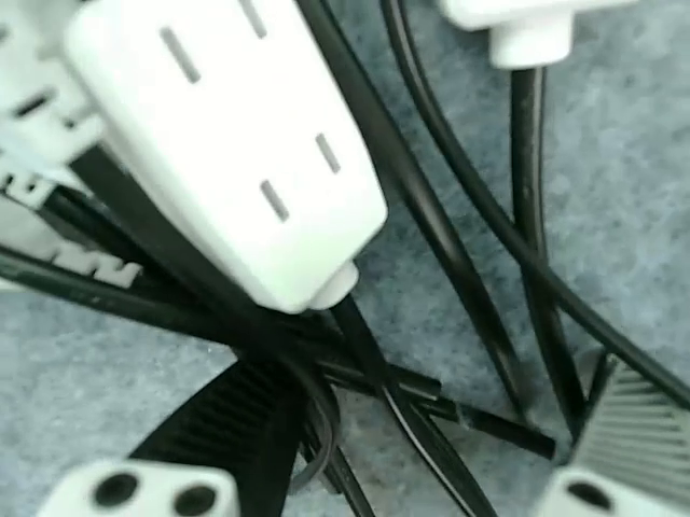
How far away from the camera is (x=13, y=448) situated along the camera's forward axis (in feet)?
0.459

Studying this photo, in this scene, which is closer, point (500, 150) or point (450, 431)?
point (500, 150)

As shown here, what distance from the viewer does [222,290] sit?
0.081 metres

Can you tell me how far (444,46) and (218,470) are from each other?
0.080 metres

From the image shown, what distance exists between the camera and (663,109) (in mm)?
83

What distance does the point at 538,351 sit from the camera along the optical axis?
0.116 meters

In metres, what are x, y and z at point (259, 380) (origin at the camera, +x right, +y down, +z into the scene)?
(-0.018, 0.026, 0.102)

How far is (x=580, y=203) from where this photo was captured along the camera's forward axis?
93mm

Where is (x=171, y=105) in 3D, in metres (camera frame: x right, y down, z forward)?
(-0.023, -0.020, 0.065)

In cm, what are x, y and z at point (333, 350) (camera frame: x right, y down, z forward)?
(-0.3, 2.1, 11.3)

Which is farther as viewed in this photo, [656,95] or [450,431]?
[450,431]

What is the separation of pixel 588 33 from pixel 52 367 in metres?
0.135

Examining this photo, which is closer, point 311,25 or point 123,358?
point 311,25

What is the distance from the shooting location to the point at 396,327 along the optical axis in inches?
4.23

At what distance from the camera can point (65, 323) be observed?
11.2 cm

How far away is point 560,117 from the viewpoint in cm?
8.5

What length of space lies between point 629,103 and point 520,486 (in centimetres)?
10.4

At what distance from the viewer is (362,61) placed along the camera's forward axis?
0.085 m

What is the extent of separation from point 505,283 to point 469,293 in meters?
0.012

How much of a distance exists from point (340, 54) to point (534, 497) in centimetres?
12.9

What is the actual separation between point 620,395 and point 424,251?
1.80 inches
